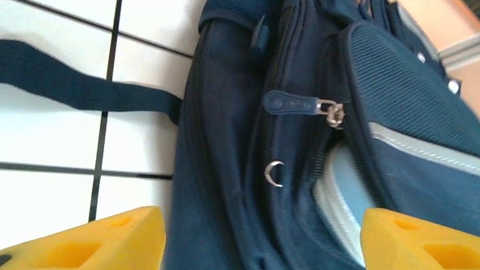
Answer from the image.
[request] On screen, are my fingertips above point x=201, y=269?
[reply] yes
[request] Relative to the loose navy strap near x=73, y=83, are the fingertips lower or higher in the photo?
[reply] lower
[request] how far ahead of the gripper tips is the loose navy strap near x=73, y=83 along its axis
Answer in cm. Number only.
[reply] 11.2
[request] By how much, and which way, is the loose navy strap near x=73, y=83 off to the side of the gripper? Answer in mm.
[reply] 115 to the left
